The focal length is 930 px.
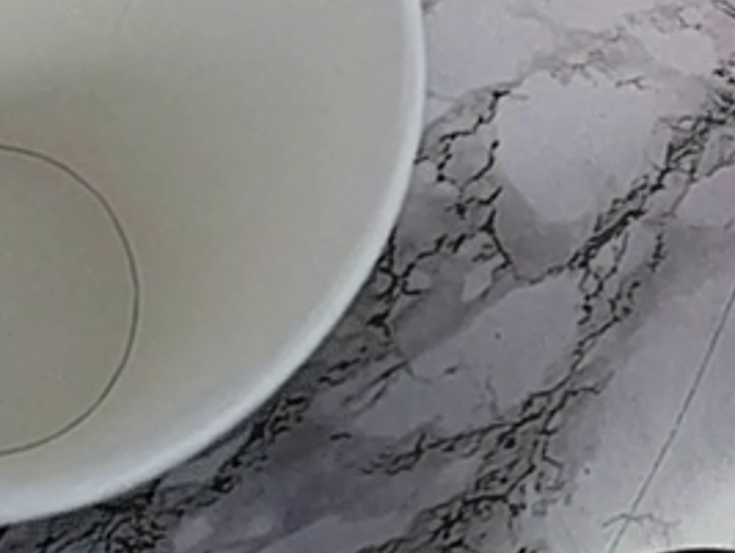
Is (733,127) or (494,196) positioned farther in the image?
(733,127)

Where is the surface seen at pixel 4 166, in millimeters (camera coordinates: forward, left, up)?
(180, 74, 23)

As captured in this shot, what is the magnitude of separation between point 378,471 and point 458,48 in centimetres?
11.8

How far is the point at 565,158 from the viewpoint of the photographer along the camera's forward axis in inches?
10.07

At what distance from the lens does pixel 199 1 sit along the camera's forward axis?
4.75 inches

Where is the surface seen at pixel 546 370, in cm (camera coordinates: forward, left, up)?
(23.5, -4.6, -2.4)

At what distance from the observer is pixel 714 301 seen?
26.3 cm

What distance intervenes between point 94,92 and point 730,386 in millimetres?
196

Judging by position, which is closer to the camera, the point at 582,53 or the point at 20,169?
the point at 20,169

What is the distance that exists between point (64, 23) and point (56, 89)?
0.021 metres

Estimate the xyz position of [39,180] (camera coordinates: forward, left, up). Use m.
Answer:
(0.182, 0.067, 0.020)

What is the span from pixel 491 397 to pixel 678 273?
75mm

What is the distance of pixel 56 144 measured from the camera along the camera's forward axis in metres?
0.177

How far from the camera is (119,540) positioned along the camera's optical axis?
186 millimetres

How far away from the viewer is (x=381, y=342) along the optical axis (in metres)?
0.220

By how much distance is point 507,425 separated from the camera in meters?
0.227

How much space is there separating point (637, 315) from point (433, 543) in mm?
88

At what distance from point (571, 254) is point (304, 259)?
6.62 inches

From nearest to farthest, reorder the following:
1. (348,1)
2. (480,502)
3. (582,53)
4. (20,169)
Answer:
1. (348,1)
2. (20,169)
3. (480,502)
4. (582,53)

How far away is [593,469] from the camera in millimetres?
232

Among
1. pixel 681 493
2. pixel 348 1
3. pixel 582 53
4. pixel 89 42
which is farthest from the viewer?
pixel 582 53

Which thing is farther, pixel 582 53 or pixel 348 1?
pixel 582 53

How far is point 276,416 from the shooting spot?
206mm
